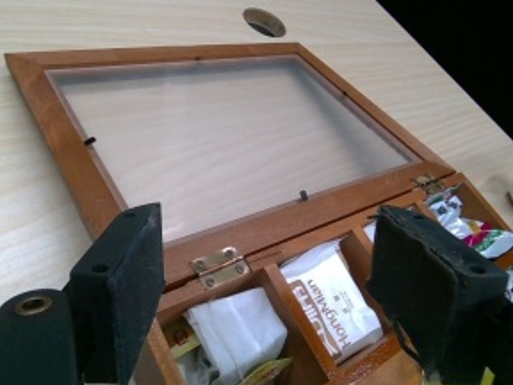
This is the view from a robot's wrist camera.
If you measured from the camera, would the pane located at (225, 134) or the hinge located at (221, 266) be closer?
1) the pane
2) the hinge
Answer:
2) the hinge
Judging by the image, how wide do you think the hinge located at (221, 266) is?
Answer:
14 millimeters
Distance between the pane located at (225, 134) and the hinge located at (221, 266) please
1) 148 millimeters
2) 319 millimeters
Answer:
1) 148 millimeters
